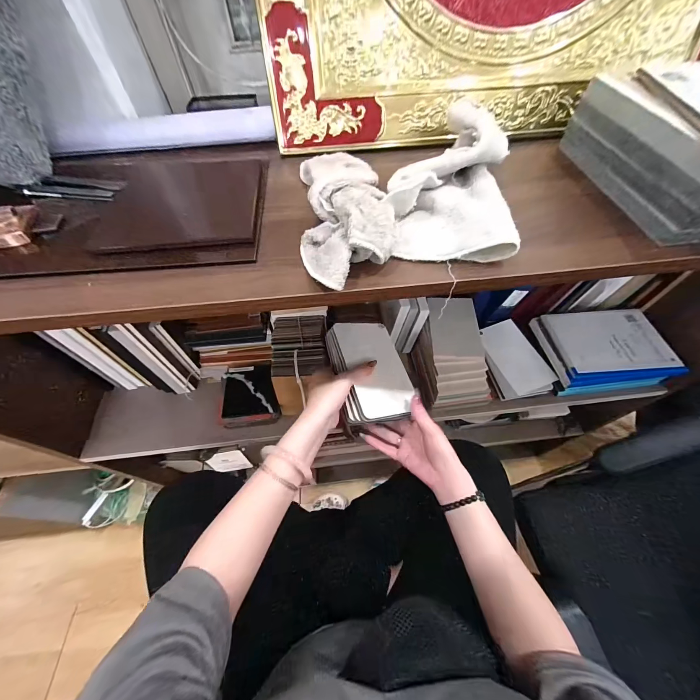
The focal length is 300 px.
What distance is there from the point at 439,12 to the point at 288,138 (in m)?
0.206

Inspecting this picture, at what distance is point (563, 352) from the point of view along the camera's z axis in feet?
1.829

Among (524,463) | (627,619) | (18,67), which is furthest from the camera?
(524,463)

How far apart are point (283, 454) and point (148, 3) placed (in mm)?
661

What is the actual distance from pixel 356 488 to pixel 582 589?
0.592m

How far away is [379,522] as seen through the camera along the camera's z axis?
511 millimetres

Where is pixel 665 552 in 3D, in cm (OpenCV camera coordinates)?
(54.8, 35.1, 51.7)

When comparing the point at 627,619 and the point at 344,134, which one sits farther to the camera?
the point at 627,619

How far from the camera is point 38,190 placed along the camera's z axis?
33.8 centimetres

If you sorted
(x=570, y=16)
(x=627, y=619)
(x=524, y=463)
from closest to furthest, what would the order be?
(x=570, y=16) < (x=627, y=619) < (x=524, y=463)

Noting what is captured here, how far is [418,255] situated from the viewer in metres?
0.271

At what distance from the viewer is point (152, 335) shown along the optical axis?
0.479m

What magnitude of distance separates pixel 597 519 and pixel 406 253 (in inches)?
27.57

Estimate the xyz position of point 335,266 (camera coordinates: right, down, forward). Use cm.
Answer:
(-1.2, -6.6, 23.8)

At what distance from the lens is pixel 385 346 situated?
1.562ft

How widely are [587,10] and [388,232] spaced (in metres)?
0.369

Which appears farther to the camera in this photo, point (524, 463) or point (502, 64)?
point (524, 463)

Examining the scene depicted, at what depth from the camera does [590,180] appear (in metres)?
0.339

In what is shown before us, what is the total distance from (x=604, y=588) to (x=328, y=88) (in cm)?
94.4

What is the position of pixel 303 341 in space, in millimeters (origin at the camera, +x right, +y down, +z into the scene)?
(-81, -14, 517)

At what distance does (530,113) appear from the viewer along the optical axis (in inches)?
14.67

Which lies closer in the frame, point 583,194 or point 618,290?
point 583,194

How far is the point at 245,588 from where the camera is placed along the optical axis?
292 millimetres
